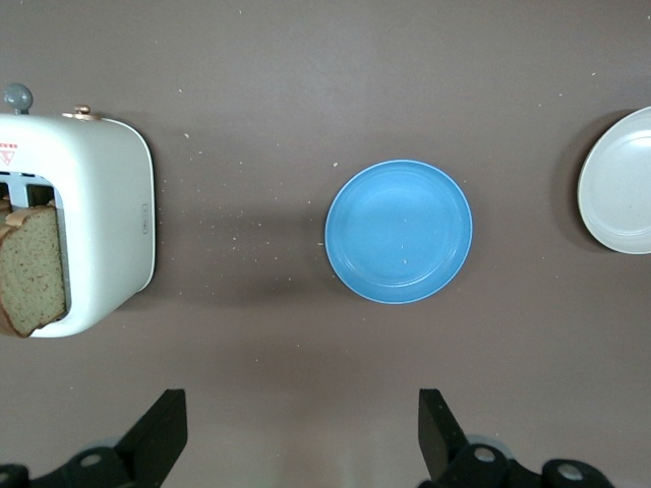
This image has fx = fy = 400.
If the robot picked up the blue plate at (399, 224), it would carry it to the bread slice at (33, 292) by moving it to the left in the frame.
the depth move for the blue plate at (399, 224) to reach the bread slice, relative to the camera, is closer
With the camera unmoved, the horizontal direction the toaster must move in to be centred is right.
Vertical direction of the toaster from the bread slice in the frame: up
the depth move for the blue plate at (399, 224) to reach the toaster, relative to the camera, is closer
